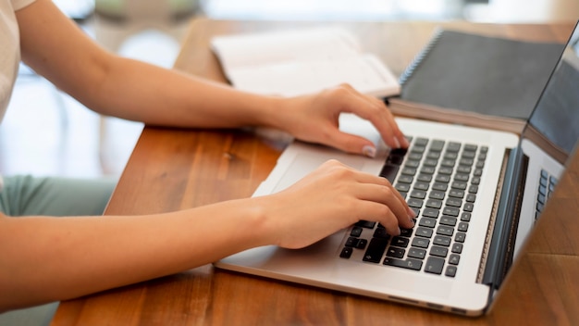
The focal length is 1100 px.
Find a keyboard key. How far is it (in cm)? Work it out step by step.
Location: (404, 263)
Endpoints: (384, 261), (421, 265)
Apparent size = √((421 - 384)² + (265 - 261)²) = 37 px
True size ≈ 3.5 cm
Distance = focal length · true size / apparent size = 1100 · 3.5 / 37 = 104.1 cm
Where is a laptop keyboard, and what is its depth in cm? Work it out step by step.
Location: (432, 202)
Endpoints: (389, 265), (463, 144)
Apparent size = √((463 - 389)² + (265 - 144)²) = 142 px
True size ≈ 14.6 cm
Distance = focal length · true size / apparent size = 1100 · 14.6 / 142 = 113.1 cm
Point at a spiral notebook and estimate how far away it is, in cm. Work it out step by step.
Location: (476, 80)
Endpoints: (389, 100), (552, 68)
Apparent size = √((552 - 389)² + (100 - 68)²) = 166 px
True size ≈ 21.0 cm
Distance = focal length · true size / apparent size = 1100 · 21.0 / 166 = 139.2 cm
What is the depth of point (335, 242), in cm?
107.6
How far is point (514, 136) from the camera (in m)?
1.276
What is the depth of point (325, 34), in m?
1.541
